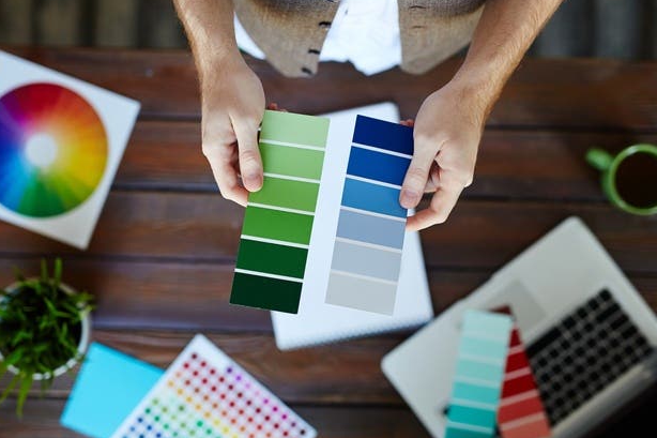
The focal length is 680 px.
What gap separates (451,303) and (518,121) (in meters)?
0.38

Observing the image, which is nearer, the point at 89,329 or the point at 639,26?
the point at 89,329

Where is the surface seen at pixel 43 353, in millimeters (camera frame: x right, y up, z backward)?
(-504, -238, -1194)

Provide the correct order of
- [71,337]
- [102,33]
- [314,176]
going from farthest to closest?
[102,33]
[71,337]
[314,176]

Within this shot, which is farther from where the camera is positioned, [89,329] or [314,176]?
[89,329]

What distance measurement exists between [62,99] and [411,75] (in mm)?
689

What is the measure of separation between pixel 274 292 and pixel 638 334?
0.76 m

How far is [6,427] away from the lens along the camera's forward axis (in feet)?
4.19

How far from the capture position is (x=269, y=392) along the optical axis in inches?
51.1

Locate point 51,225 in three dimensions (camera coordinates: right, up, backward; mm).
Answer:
(-536, -12, -1306)

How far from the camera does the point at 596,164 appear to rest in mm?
1315

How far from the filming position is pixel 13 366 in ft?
4.01

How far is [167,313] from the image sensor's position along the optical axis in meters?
1.31

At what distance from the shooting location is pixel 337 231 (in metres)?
0.92

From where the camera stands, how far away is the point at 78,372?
1.29 meters

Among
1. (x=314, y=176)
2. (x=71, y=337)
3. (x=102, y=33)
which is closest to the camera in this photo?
(x=314, y=176)

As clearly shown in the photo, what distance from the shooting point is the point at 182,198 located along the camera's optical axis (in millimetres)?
1326

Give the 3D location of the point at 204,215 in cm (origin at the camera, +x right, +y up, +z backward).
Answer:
(-24, 1, -132)

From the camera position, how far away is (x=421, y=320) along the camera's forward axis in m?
1.31

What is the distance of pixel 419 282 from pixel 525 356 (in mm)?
239

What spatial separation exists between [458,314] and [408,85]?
456 mm

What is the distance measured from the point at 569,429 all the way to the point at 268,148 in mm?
797
